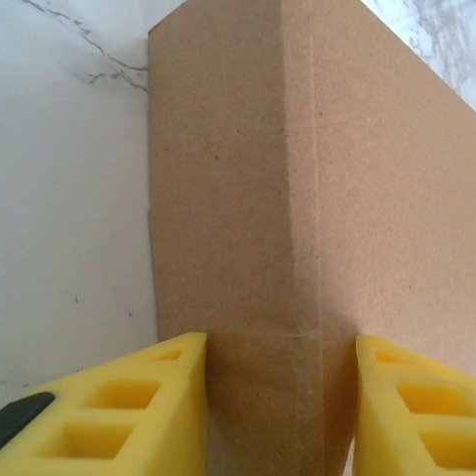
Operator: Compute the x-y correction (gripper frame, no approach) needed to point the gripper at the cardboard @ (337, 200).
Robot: You'd move 1.4 centimetres to the right and 3.6 centimetres up.
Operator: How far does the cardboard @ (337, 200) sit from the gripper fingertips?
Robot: Looks like 4.1 centimetres.
